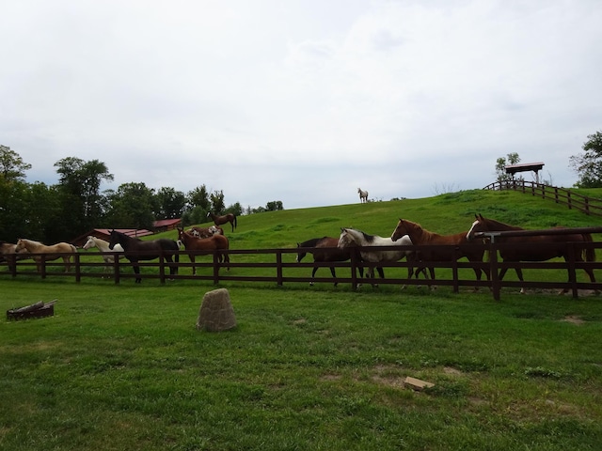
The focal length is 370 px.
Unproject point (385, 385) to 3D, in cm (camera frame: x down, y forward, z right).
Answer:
(166, 386, 87)

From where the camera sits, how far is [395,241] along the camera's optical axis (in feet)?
36.7

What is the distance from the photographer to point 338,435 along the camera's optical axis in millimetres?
2930

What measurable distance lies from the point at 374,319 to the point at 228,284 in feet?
22.5

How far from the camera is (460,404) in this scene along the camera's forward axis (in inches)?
133

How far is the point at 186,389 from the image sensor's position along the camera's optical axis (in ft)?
12.7

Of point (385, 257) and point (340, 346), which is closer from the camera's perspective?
point (340, 346)

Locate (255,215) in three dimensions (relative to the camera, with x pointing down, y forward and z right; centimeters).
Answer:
(-113, 4250, -521)

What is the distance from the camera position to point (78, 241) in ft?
182

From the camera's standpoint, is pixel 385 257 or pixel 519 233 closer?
pixel 519 233

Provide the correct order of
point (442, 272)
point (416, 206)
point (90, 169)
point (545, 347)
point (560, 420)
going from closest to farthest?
1. point (560, 420)
2. point (545, 347)
3. point (442, 272)
4. point (416, 206)
5. point (90, 169)

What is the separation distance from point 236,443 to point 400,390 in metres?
1.69

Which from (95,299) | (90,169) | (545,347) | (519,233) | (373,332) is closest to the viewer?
(545,347)

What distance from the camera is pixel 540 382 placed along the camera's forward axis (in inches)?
149

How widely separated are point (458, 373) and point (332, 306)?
3.99 metres

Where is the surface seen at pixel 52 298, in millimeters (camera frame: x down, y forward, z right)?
(2189, 11188, -7472)

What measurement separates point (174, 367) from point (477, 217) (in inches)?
324

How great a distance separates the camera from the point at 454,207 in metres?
26.1

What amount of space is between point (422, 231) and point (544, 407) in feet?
26.0

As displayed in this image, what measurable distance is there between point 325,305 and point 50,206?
5942 centimetres

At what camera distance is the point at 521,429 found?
9.53 feet

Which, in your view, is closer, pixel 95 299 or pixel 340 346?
pixel 340 346

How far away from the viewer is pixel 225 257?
17172mm
